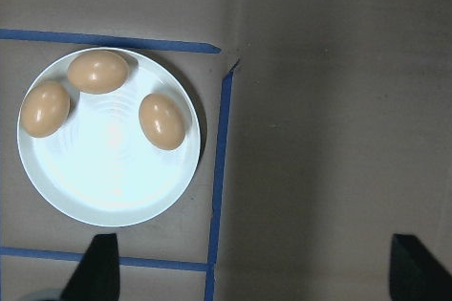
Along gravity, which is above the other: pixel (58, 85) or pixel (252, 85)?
Pixel (58, 85).

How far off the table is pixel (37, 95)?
0.034 m.

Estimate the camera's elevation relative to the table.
0.436 m.

